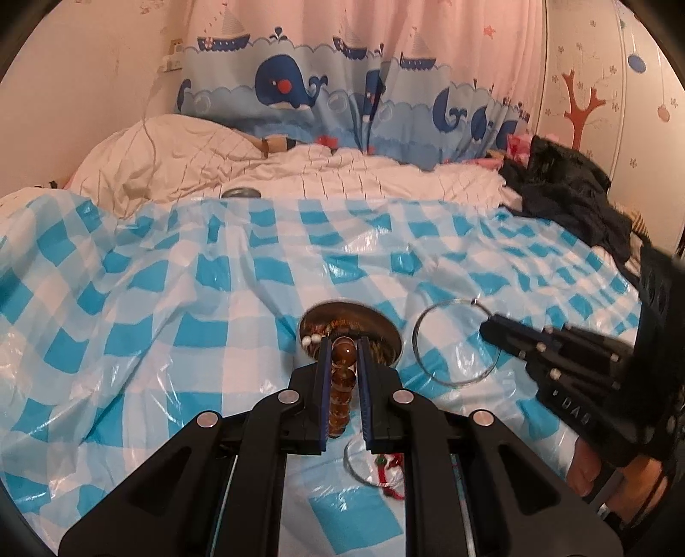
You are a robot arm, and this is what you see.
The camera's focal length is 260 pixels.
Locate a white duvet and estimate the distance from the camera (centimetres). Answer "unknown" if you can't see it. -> (343,171), 74 centimetres
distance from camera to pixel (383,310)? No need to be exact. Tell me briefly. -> The depth of pixel (383,310) is 34 centimetres.
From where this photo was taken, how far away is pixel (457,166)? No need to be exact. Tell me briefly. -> The camera sees pixel (457,166) at a depth of 96 centimetres.
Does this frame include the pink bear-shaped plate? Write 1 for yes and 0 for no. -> 0
